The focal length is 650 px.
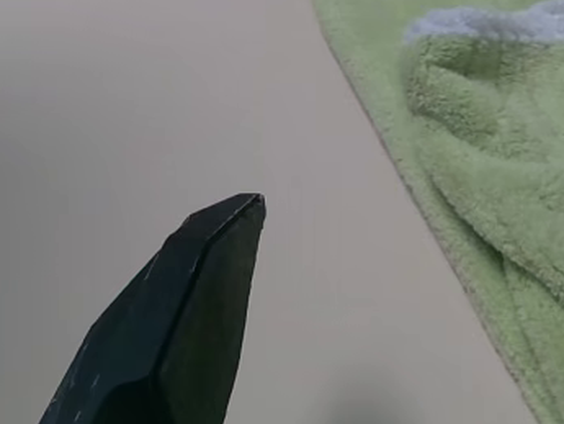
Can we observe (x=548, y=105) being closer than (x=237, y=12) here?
Yes

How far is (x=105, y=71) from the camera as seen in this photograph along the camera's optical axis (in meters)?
0.279

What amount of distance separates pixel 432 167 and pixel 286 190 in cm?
5.0

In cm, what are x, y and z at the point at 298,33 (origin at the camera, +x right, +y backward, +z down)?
(0.7, -28.1, -7.9)

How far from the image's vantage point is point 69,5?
1.038ft

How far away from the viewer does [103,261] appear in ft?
0.703

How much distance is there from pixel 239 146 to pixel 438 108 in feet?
0.247

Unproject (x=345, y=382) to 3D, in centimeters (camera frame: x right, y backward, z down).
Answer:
(1.8, -17.7, 4.6)

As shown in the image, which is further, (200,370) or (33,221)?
(33,221)

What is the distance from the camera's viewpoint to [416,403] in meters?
0.171

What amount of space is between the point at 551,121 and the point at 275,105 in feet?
0.341

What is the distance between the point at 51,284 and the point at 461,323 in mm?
126

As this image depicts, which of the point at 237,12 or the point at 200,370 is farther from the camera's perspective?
the point at 237,12

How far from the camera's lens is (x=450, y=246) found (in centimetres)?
19.7

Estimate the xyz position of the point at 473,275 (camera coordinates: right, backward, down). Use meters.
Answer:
(0.057, -0.189, 0.019)

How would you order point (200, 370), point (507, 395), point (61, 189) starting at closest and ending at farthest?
point (200, 370) < point (507, 395) < point (61, 189)

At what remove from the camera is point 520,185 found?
18.9cm

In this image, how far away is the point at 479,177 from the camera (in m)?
0.195

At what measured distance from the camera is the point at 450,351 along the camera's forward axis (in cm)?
17.8

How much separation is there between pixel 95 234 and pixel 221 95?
75 mm

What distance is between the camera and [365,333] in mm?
185

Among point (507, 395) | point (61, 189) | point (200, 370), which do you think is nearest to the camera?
point (200, 370)

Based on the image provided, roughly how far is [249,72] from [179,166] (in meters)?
0.055
